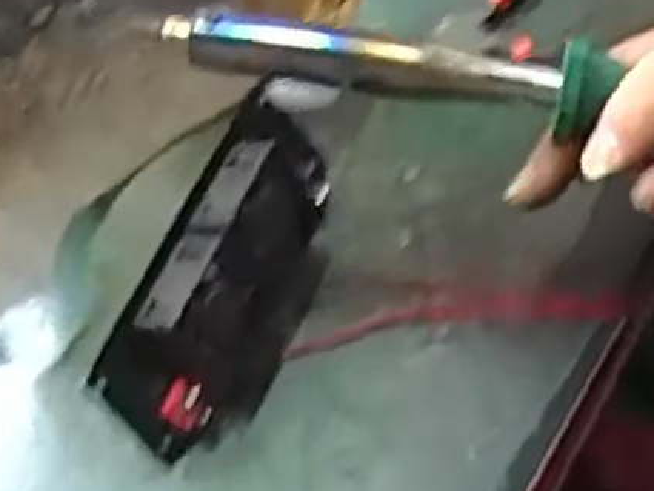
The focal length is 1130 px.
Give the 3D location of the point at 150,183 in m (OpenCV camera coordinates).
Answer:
(-0.075, -0.026, 0.483)

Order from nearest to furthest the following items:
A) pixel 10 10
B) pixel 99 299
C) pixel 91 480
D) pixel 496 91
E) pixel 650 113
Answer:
pixel 650 113
pixel 496 91
pixel 91 480
pixel 99 299
pixel 10 10

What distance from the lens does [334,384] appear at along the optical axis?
418mm

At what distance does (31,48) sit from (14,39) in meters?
0.019

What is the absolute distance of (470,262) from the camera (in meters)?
0.444

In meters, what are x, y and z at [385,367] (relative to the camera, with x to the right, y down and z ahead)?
(0.022, 0.046, 0.423)

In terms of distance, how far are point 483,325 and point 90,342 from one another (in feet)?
0.507

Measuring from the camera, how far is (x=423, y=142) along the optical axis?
18.36 inches

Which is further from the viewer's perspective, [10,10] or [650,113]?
[10,10]

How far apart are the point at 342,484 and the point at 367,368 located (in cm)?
4.9

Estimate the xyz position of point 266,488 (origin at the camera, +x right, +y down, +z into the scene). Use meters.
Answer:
(-0.021, 0.085, 0.396)

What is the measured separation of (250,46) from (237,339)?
107 mm

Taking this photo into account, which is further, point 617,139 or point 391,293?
point 391,293

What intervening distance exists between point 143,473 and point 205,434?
26 mm

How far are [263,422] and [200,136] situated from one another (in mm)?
149

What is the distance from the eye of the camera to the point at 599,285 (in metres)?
0.430

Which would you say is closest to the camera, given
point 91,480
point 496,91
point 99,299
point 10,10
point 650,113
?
point 650,113

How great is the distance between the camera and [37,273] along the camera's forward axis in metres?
0.430

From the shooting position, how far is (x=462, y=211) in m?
0.454

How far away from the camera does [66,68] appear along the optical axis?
490mm

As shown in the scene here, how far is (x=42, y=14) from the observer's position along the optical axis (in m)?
0.504

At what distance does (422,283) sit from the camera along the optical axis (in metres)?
0.441

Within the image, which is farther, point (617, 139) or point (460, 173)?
point (460, 173)
